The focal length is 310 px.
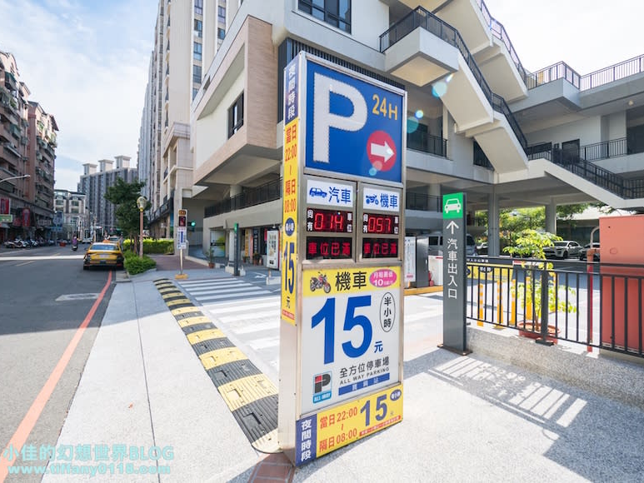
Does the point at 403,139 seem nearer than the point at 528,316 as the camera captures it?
Yes

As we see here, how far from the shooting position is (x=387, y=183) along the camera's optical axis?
124 inches

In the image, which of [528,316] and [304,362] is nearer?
[304,362]

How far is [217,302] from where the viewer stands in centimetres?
896

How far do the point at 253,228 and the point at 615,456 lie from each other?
22834mm

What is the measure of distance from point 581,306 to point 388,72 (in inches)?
539

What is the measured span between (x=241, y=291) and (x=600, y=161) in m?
22.5

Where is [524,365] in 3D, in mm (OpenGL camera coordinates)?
(2734, -1686, -4214)

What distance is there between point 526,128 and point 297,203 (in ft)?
92.2

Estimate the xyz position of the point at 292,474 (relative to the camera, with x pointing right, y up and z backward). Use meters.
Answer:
(-0.23, -1.76, -2.38)

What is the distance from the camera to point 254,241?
23716 mm

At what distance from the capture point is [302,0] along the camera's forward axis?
14.5 meters

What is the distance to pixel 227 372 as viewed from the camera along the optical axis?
426cm

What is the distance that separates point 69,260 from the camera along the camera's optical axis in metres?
24.0

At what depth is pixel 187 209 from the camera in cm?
3784

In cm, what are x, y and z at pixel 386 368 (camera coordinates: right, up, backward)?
(63, -125, -308)

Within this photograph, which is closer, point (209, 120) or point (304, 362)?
point (304, 362)

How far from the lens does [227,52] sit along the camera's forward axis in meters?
17.7

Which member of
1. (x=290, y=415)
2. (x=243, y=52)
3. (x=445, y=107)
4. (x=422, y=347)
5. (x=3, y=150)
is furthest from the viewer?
(x=3, y=150)

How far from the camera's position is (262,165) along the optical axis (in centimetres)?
2014

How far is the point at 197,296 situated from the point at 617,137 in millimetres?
26629

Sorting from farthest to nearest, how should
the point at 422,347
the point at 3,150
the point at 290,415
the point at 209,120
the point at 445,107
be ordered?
1. the point at 3,150
2. the point at 209,120
3. the point at 445,107
4. the point at 422,347
5. the point at 290,415

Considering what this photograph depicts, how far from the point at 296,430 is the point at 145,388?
2.32m
